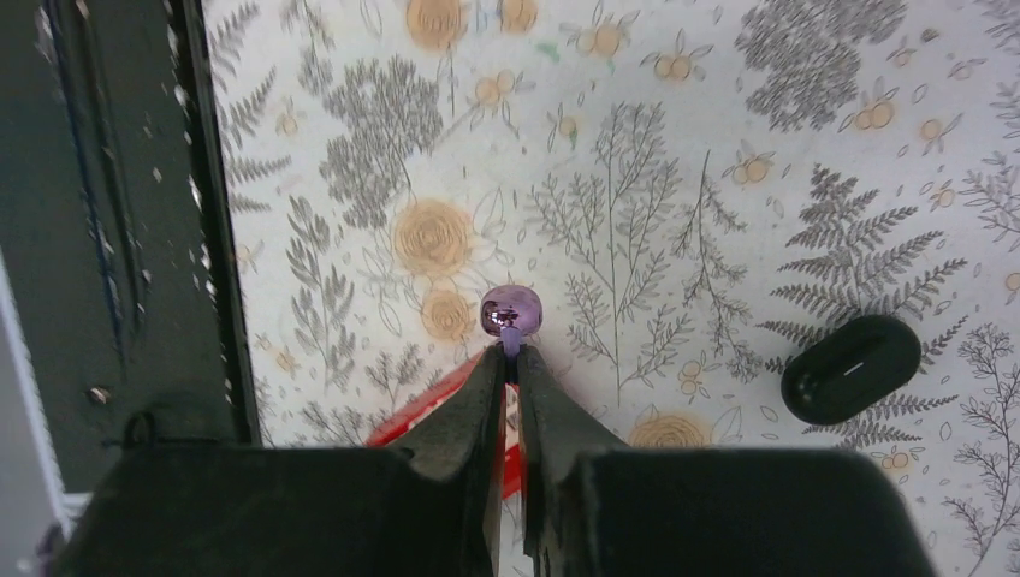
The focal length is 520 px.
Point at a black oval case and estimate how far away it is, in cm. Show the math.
Pixel: (861, 361)
Edge pixels: (789, 408), (912, 331)
Size in pixels = sqrt((912 - 789)^2 + (408 - 331)^2) = 145 px
True size ≈ 6.7 cm
Depth = focal length * true size / size in pixels = 520 * 6.7 / 145 = 24.0 cm
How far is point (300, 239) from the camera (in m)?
0.276
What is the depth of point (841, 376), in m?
0.247
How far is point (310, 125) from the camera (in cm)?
26.1
